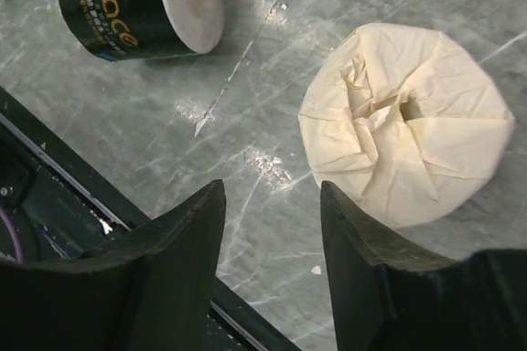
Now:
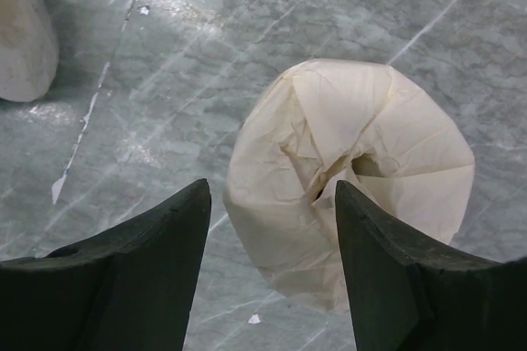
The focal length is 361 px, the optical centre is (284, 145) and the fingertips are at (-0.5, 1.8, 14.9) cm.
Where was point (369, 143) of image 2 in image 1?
[413, 86]
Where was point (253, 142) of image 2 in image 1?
[326, 73]
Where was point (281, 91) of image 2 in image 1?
[352, 41]
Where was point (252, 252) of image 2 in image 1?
[310, 153]
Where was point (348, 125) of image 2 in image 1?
[396, 69]
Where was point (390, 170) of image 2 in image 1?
[428, 110]
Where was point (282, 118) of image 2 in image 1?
[348, 58]
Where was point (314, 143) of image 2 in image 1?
[367, 78]
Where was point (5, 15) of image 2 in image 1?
out of view
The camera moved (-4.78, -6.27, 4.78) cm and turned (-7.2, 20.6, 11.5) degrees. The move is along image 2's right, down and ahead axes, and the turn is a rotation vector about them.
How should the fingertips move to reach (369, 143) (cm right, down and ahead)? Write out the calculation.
Same point in image 1: (413, 86)
Lens distortion: small
With the camera's turn undone = (413, 86) rotated by (7.2, -20.6, -11.5) degrees = (262, 31)
Shift in y = 31 - 143 = -112 px
Pixels from centre = 31 - 145 = -114 px
Depth = (focal length · move down - pixels from centre · move ahead) / shift = (361 · (-6.27) - (-114) · 4.78) / (-112) = (-2263.47 - (-544.92)) / (-112) = -1718.55 / (-112) = 15.3 cm
Right of the camera = (x - centre x) · depth / focal length = (369 - 284) · 15.3 / 361 = 3.6 cm
Down from the camera = (y - centre y) · depth / focal length = (143 - 145) · 15.3 / 361 = -0.1 cm
Offset = (right, down, depth) - fingertips = (3.6, -0.1, 15.3) - (-0.5, 1.8, 14.9) = (4.1, -1.9, 0.4) cm
Between the fingers? no
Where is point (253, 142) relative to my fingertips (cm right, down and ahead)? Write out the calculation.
Same point in image 1: (326, 73)
Lens distortion: small
With the camera's turn undone = (326, 73) rotated by (7.2, -20.6, -11.5) degrees = (173, 27)
Shift in y = 27 - 142 = -115 px
Pixels from centre = 27 - 145 = -118 px
Depth = (focal length · move down - pixels from centre · move ahead) / shift = (361 · (-6.27) - (-118) · 4.78) / (-115) = (-2263.47 - (-564.04)) / (-115) = -1699.43 / (-115) = 14.8 cm
Right of the camera = (x - centre x) · depth / focal length = (253 - 284) · 14.8 / 361 = -1.3 cm
Down from the camera = (y - centre y) · depth / focal length = (142 - 145) · 14.8 / 361 = -0.1 cm
Offset = (right, down, depth) - fingertips = (-1.3, -0.1, 14.8) - (-0.5, 1.8, 14.9) = (-0.8, -1.9, -0.1) cm
Between the fingers? maybe
